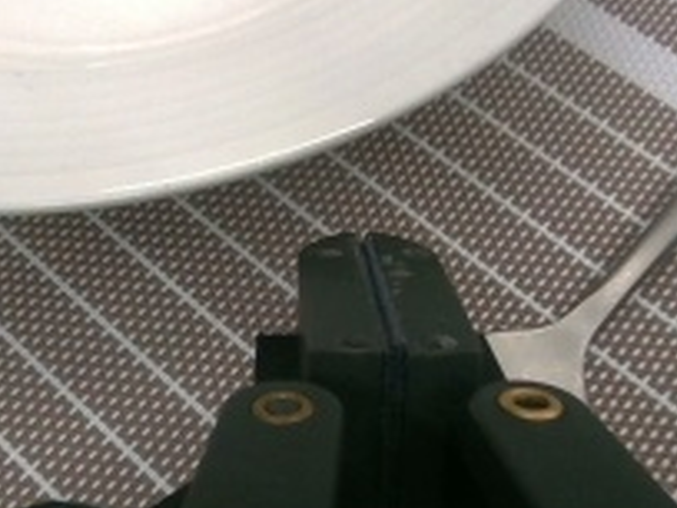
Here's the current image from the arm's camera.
From the lens, the striped mat at (107, 327) is about 122 millimetres away.
The distance from the camera to pixel (632, 429) is 117 millimetres.
The actual distance between pixel (632, 429) and pixel (529, 273) is close to 31 millimetres.
The camera's distance to pixel (370, 38) comes out to 107 millimetres.
From the camera's viewpoint, the closer of pixel (499, 74) and pixel (529, 350) is pixel (529, 350).
Pixel (529, 273) has a depth from the camera of 128 millimetres.
